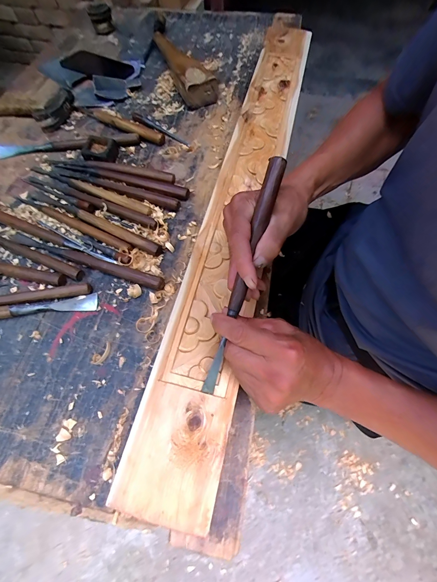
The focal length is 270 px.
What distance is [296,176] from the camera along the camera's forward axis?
1.021 ft

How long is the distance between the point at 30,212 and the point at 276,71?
1.814 feet

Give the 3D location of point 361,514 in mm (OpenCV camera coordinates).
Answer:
(329, 514, 619)

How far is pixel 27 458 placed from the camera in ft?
0.965

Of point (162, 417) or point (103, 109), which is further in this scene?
point (103, 109)

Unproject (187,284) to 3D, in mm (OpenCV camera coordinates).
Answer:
(-39, -9, 343)

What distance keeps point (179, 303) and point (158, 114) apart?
44.4 cm

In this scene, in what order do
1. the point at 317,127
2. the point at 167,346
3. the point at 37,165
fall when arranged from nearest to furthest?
the point at 167,346
the point at 37,165
the point at 317,127

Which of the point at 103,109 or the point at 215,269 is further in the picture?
the point at 103,109

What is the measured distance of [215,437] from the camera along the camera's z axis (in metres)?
0.271

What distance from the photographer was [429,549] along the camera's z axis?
0.586m

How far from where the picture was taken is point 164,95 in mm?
573

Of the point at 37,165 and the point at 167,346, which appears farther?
the point at 37,165

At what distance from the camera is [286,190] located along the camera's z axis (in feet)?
0.964

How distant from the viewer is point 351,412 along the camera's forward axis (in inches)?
10.95

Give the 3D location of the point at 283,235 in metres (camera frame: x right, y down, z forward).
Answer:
(0.065, -0.056, 0.271)

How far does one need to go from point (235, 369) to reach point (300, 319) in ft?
0.730

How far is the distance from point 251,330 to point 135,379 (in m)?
0.163

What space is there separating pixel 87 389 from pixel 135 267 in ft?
0.545

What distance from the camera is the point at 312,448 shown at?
683 millimetres

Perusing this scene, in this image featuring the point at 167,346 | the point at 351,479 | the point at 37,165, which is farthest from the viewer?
the point at 351,479

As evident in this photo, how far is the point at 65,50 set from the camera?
64.3 centimetres

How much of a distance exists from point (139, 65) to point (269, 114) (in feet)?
1.245
